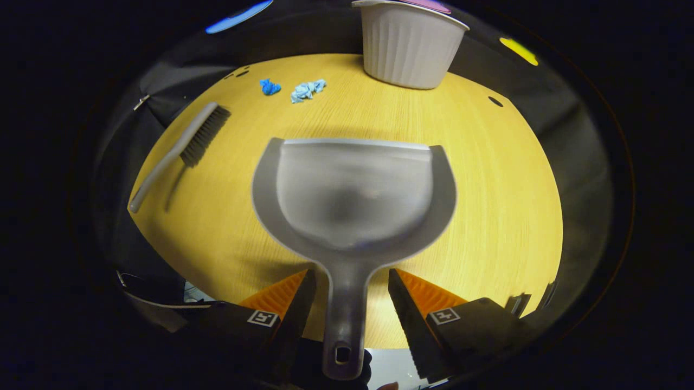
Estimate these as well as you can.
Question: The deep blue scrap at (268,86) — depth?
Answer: 24.7 centimeters

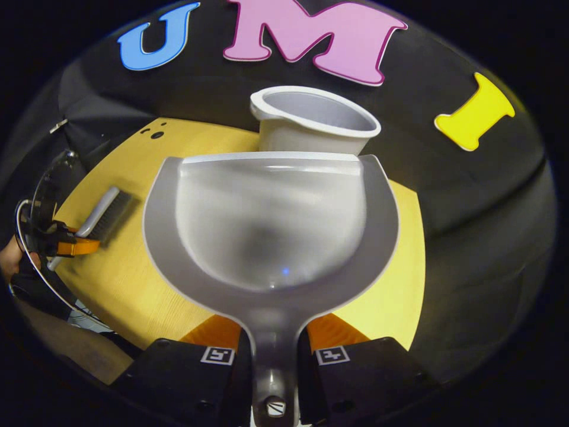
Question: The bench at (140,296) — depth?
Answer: 23.1 centimeters

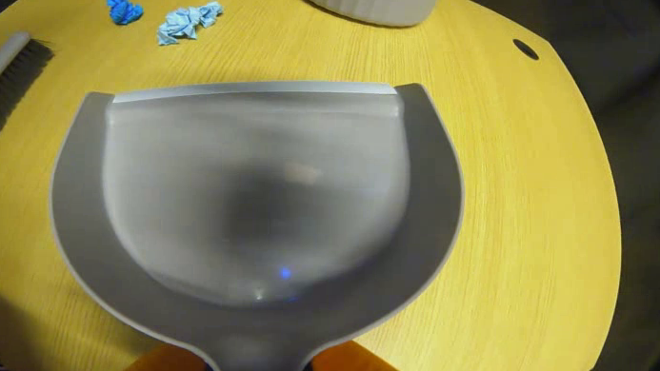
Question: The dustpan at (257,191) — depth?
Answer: 16.0 centimeters

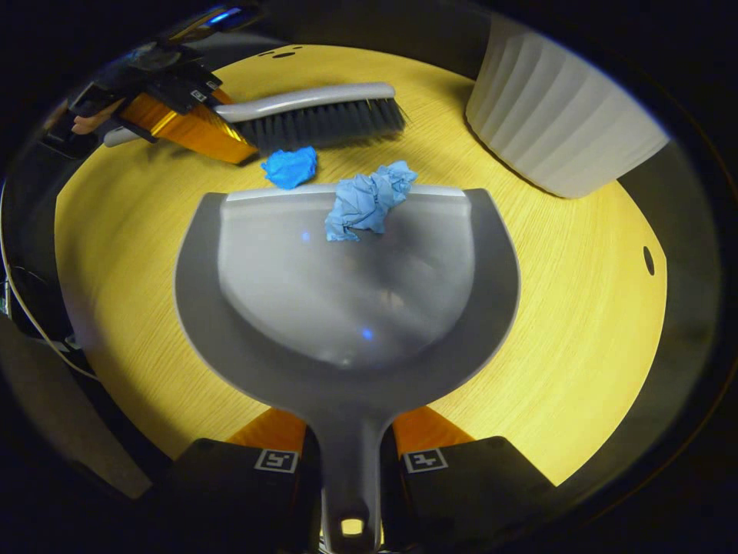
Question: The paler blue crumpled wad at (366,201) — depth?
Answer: 15.8 centimeters

